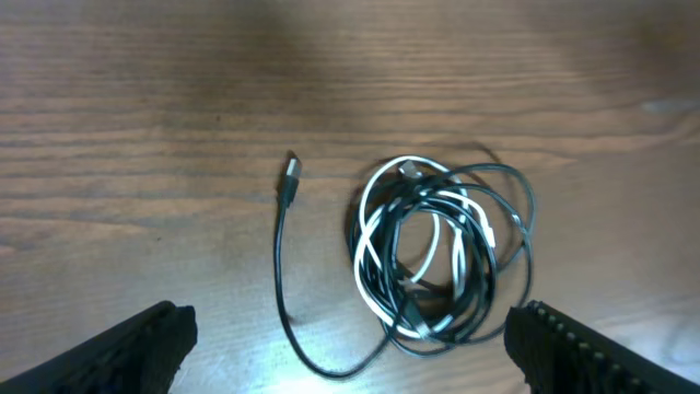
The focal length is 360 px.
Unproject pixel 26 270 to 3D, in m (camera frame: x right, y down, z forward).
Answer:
(-0.200, 0.045, 0.216)

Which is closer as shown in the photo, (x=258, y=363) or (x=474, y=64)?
(x=258, y=363)

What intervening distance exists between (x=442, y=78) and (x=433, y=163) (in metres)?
0.077

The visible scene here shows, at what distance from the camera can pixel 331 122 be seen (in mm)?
276

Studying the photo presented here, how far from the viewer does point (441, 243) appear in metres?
0.296

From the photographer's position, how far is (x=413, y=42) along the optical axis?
0.300 metres

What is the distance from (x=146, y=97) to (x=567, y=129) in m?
0.362

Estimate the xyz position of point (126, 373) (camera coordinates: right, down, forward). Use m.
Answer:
(-0.049, 0.038, 0.076)

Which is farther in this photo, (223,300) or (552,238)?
(552,238)

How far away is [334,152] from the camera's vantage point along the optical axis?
27.5 centimetres

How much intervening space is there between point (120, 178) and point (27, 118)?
64 millimetres

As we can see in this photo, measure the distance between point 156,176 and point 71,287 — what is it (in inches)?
3.37

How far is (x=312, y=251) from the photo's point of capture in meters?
0.266

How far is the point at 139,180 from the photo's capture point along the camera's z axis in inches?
9.29

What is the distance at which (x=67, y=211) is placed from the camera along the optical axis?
0.733 ft

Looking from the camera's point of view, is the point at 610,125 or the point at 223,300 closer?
the point at 223,300

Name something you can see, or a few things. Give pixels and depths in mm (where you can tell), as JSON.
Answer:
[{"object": "white cable", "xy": [359, 255]}, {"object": "small plug", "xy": [291, 175], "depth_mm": 256}]

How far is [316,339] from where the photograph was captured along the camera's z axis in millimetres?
263
